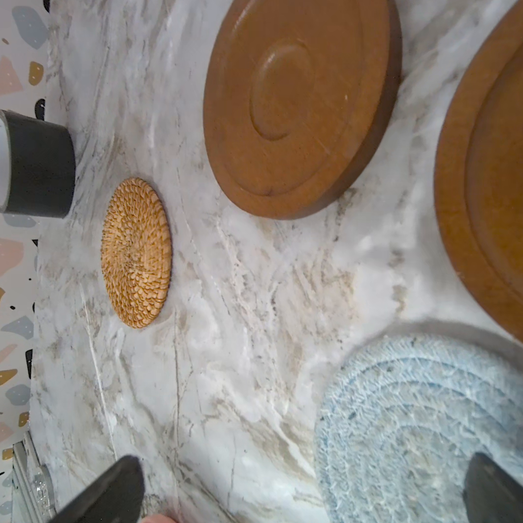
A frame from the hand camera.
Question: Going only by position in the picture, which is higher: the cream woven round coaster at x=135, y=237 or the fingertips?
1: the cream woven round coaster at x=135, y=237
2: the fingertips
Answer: 1: the cream woven round coaster at x=135, y=237

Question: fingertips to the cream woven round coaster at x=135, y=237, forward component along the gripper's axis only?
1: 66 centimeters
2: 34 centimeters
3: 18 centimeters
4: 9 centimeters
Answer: 3: 18 centimeters

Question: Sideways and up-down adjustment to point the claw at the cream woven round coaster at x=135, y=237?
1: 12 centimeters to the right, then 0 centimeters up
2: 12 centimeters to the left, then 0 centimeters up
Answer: 2: 12 centimeters to the left, then 0 centimeters up

